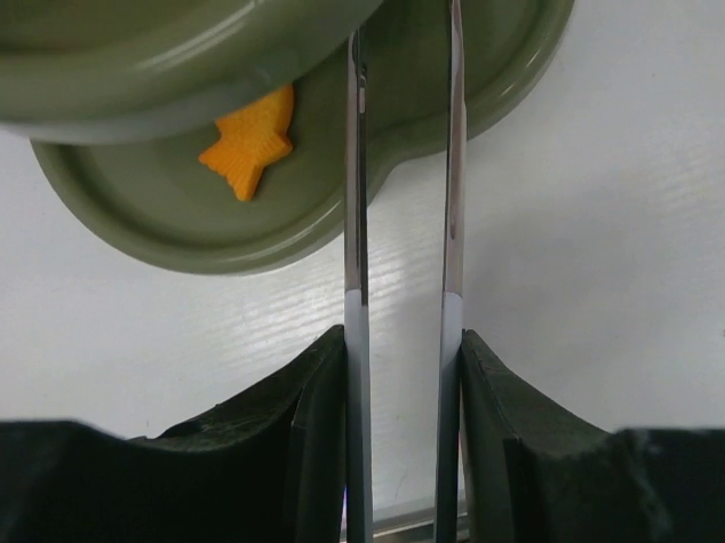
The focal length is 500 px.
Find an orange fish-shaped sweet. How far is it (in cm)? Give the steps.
Pixel: (251, 145)
Edges: (221, 175), (292, 88)
Size in the image = √((292 − 221)² + (175 − 88)²) = 112 px
Physical size ≈ 4.7 cm
Distance from the camera = focal length × physical size / size in the image = 500 × 4.7 / 112 = 21.0 cm
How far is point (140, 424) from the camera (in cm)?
22.3
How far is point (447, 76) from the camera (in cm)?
20.0
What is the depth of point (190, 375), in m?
0.221
